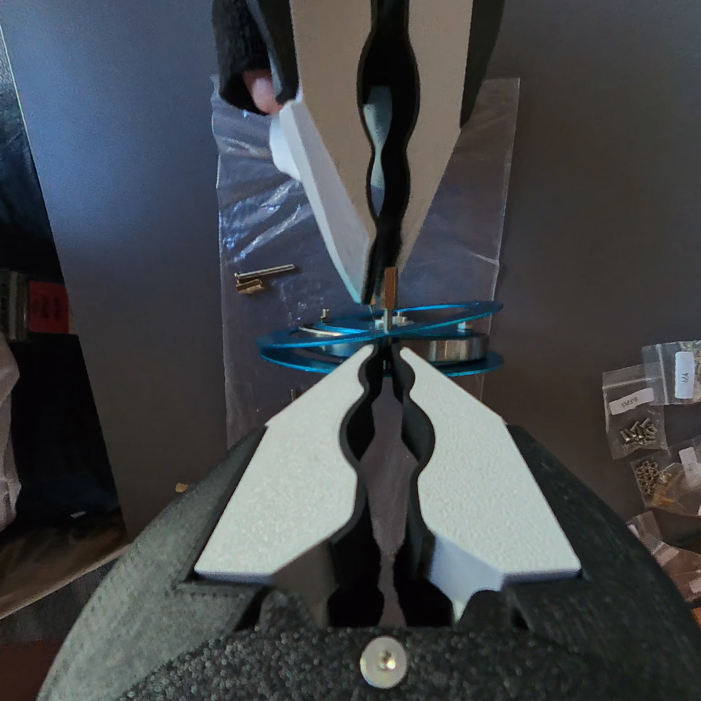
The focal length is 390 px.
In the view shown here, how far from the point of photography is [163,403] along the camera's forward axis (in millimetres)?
284

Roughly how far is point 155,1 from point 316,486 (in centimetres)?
29.4

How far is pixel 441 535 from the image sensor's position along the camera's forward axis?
2.54 inches

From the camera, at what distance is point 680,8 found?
218 millimetres

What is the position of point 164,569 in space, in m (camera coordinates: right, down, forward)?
(-0.030, 0.036, 0.065)

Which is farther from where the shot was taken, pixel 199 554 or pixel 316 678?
pixel 199 554

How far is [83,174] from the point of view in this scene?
27.0 centimetres

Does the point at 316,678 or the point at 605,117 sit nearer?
the point at 316,678

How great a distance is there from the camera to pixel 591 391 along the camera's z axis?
0.816ft

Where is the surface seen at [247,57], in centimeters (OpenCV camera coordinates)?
(-2.9, -8.7, 13.3)

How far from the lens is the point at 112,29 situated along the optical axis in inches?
10.10

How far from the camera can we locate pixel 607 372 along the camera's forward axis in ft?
0.80

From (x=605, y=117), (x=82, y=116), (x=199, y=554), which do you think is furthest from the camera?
(x=82, y=116)

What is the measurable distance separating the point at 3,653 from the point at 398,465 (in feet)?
1.07

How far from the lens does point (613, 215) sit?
23.4 cm

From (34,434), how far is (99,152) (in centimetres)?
35.3

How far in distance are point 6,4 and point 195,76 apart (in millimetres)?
106

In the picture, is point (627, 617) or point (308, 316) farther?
point (308, 316)

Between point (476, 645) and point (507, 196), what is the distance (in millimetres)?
249

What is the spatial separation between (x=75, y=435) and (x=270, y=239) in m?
0.38

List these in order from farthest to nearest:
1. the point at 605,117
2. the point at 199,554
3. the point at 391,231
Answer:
the point at 605,117, the point at 391,231, the point at 199,554

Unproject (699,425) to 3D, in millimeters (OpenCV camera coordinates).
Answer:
(243, 52, 242)

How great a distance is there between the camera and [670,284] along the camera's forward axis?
23.5cm
